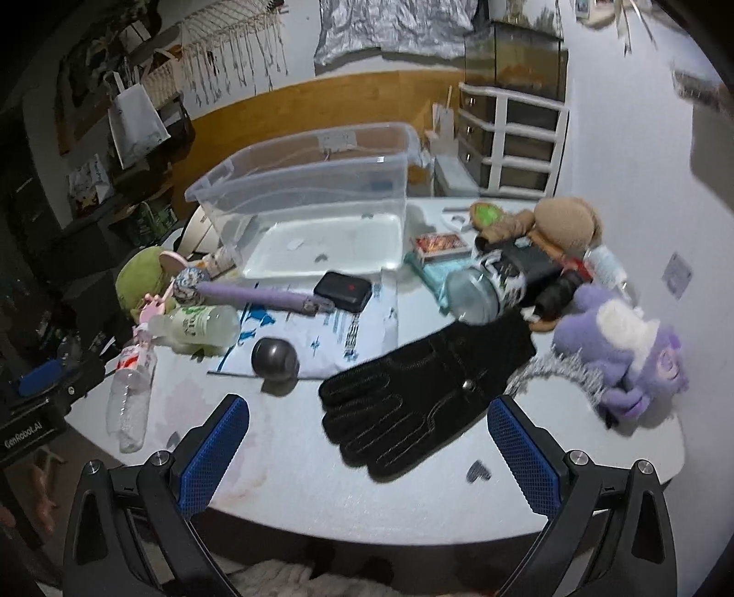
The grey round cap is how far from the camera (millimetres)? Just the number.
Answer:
319
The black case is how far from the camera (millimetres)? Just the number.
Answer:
416
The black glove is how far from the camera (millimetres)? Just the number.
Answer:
294
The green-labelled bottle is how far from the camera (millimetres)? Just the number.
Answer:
364
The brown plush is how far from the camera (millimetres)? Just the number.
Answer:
432
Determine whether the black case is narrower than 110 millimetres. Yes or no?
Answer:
Yes.
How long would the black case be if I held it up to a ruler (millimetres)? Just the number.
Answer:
85
